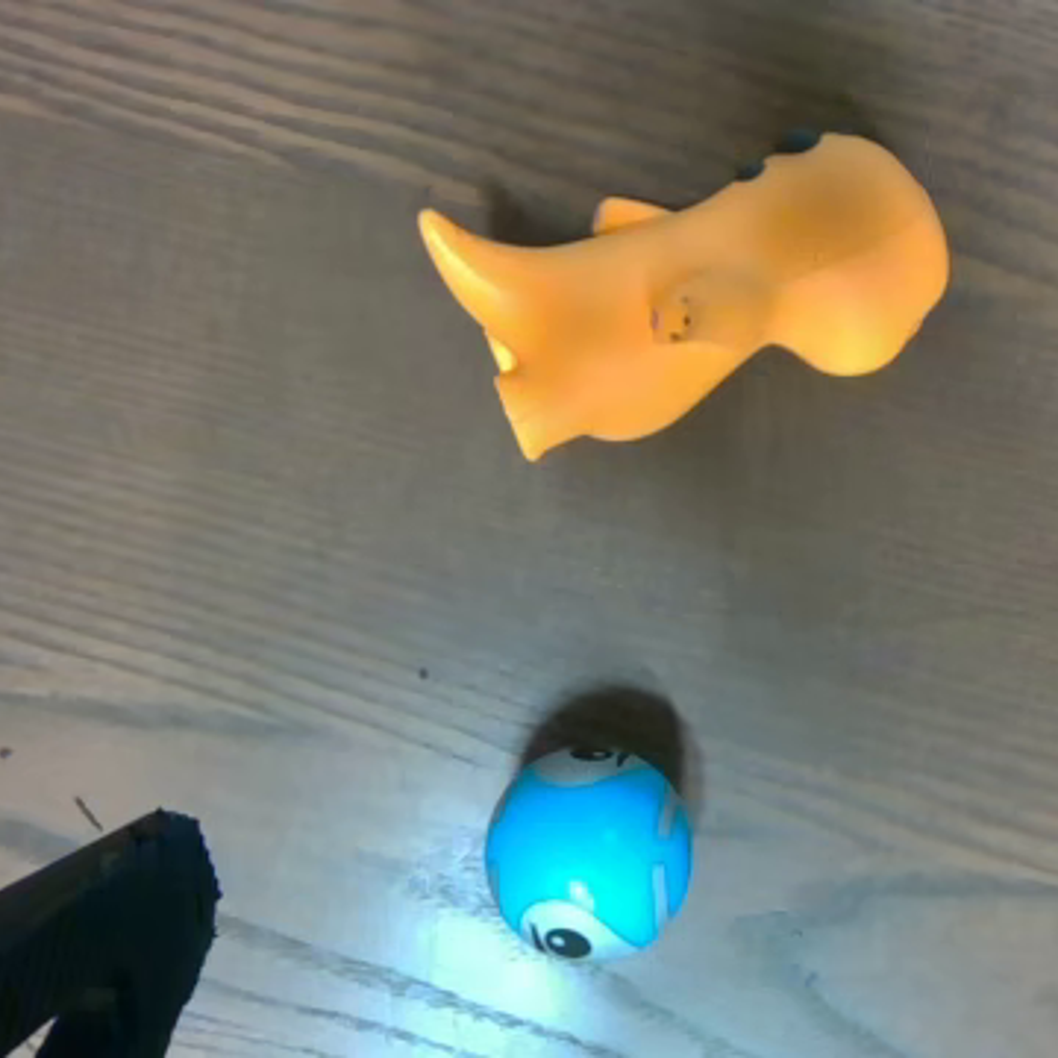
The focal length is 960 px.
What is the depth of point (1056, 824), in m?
0.310
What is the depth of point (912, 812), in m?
0.310
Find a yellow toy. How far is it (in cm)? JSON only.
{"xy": [800, 265], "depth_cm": 26.0}
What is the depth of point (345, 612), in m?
0.310
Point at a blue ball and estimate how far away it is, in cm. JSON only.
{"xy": [592, 833], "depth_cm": 25.2}
